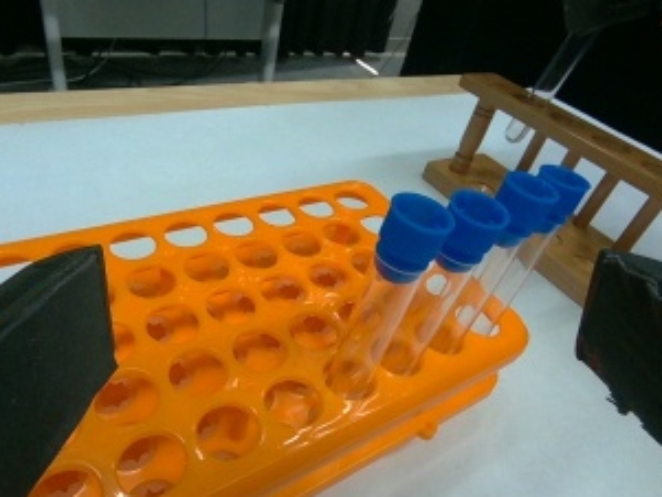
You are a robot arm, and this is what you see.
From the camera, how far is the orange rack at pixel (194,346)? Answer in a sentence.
Seen from the camera, the orange rack at pixel (194,346) lies at a depth of 6.2 inches.
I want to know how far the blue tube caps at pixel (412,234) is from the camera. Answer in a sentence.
The distance from the camera to the blue tube caps at pixel (412,234) is 4.5 inches.
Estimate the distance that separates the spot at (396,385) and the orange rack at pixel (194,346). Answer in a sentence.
distance from the spot at (396,385) to the orange rack at pixel (194,346) is roughly 2.7 inches
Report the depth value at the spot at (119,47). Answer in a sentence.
Measured from the camera, the spot at (119,47) is 76.7 inches away.
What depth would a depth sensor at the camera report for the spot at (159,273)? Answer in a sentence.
From where the picture was taken, the spot at (159,273) is about 7.2 inches away.
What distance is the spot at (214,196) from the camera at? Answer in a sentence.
The photo places the spot at (214,196) at a depth of 12.2 inches.
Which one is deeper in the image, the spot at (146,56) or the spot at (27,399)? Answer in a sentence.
From the camera's viewpoint, the farther of the spot at (27,399) and the spot at (146,56) is the spot at (146,56).
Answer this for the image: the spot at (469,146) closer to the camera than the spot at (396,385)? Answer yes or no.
No.
